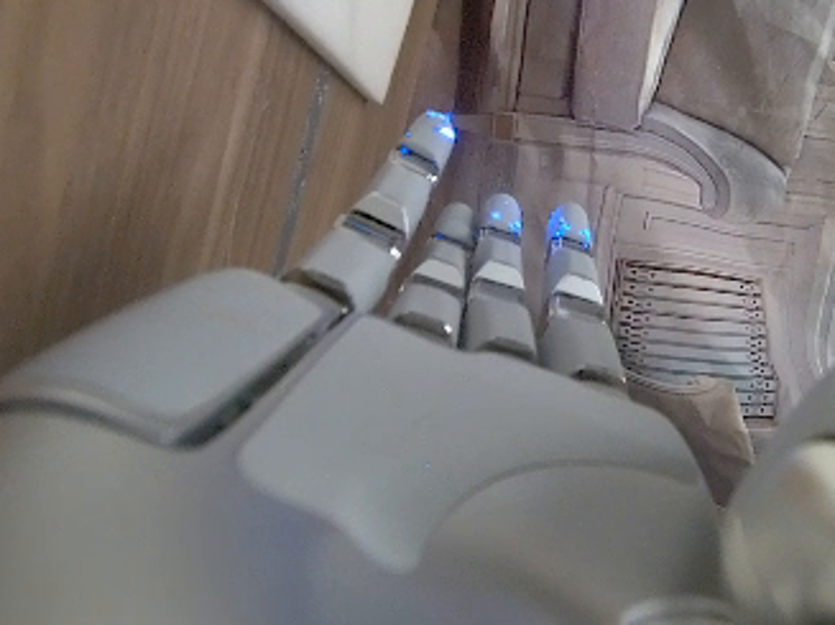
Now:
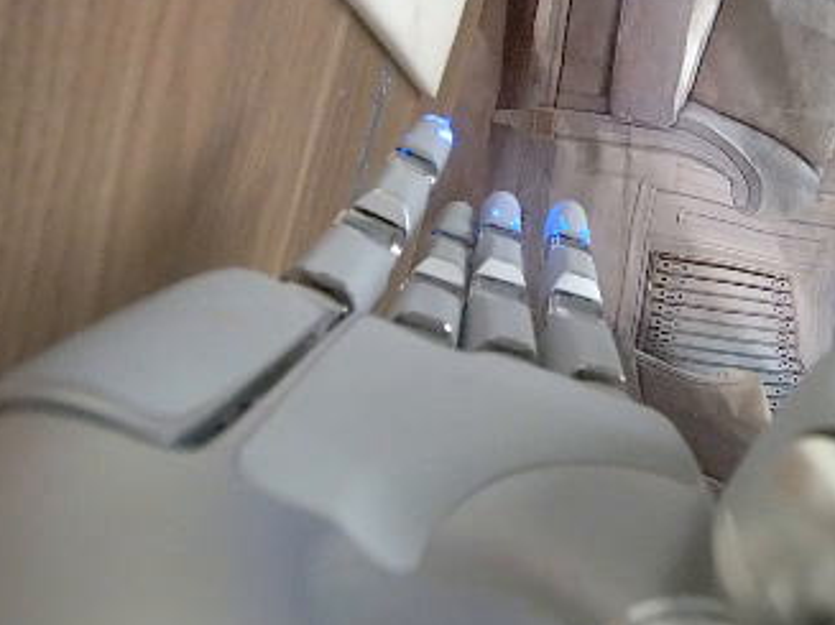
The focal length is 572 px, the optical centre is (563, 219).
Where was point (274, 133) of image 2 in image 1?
[176, 157]
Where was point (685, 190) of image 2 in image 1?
[652, 194]
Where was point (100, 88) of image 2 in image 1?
out of view
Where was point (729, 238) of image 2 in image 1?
[696, 242]
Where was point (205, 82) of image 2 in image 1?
[68, 104]
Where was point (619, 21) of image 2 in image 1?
[580, 20]
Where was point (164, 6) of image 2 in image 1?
out of view
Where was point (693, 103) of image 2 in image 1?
[658, 104]
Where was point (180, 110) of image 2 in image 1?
[31, 140]
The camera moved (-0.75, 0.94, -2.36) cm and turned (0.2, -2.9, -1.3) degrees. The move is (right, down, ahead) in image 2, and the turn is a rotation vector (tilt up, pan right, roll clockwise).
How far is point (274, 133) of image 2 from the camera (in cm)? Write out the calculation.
Same point in image 1: (176, 157)
Lens distortion: small
Without the rotation = (176, 157) rotated by (-0.2, 2.9, 1.3) degrees = (218, 153)
Disparity in x = 218 - 274 = -56 px
Pixels from centre = 218 - 563 = -345 px
Depth = (focal length · move right - pixels from centre · move ahead) / disparity = (572 · (-0.75) - (-345) · (-2.36)) / (-56) = (-429 - 814.2) / (-56) = -1243.2 / (-56) = 22.2 cm
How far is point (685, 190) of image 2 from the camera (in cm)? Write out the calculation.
Same point in image 1: (652, 194)
Lens distortion: small
Without the rotation = (652, 194) rotated by (-0.2, 2.9, 1.3) degrees = (682, 198)
Disparity in y = 198 - 190 = 8 px, too small to triangulate
Depth ≈ 56.8 cm
